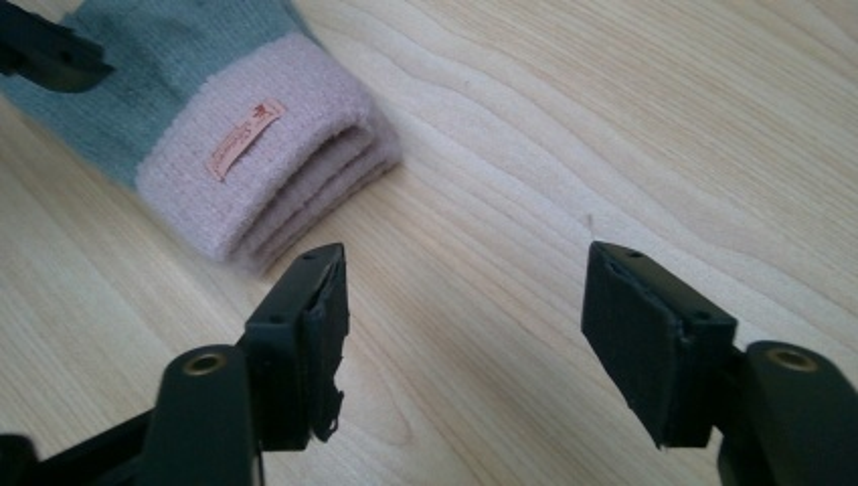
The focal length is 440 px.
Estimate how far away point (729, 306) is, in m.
0.153
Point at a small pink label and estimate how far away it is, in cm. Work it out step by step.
Location: (270, 110)
Edges: (211, 173), (276, 101)
Size in the image = √((276 - 211)² + (173 - 101)²) = 97 px
Real size ≈ 3.2 cm
Distance = focal length · real size / size in the image = 440 · 3.2 / 97 = 14.5 cm
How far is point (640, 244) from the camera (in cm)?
16.1
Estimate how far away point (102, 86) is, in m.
0.184
